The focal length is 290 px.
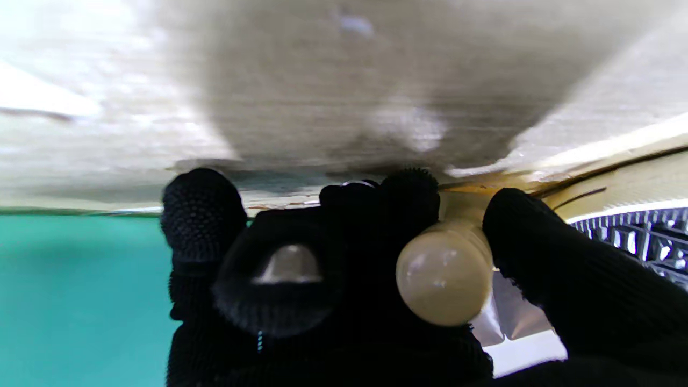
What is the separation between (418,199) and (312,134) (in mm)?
31

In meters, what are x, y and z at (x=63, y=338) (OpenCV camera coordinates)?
(-0.093, 0.048, 0.093)

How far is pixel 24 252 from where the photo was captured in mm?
89

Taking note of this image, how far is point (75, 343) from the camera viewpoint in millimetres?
95

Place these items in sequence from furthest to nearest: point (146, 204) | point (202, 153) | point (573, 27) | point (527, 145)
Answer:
point (146, 204) > point (527, 145) > point (202, 153) > point (573, 27)

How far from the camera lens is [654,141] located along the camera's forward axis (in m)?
0.09

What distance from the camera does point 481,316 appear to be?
1.732ft

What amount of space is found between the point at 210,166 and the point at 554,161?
116 millimetres

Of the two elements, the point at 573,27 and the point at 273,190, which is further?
the point at 273,190

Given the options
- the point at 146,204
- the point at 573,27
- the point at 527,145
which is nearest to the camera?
the point at 573,27

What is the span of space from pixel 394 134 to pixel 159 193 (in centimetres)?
7.6

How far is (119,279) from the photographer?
0.11 metres

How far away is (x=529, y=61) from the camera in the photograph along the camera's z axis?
0.04m

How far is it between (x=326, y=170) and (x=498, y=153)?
0.169ft

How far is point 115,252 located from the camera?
0.357 ft

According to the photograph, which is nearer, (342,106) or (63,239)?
(342,106)

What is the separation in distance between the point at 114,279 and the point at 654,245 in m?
0.21

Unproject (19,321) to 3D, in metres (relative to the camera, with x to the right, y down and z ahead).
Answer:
(-0.099, 0.039, 0.086)

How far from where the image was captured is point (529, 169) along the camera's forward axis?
11.7 cm

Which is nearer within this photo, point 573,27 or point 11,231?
point 573,27

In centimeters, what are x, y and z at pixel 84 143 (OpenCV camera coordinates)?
(-4.6, -0.8, 5.0)

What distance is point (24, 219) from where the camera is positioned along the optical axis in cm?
9.2

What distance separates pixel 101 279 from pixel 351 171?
0.324 feet
